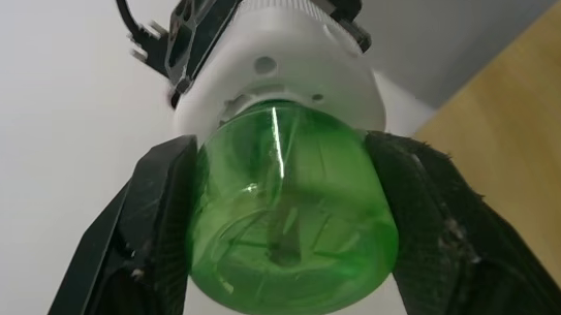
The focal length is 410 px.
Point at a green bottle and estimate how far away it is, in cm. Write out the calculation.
Pixel: (290, 214)
Edges: (196, 198), (395, 227)
Size in pixels = sqrt((395 - 196)^2 + (227 - 198)^2) = 201 px
True size: about 3.8 cm
Distance from the camera = focal length * true size / size in pixels = 410 * 3.8 / 201 = 7.8 cm
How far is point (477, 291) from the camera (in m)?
0.060
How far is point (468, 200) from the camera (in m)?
0.067
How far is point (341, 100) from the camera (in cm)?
10.9
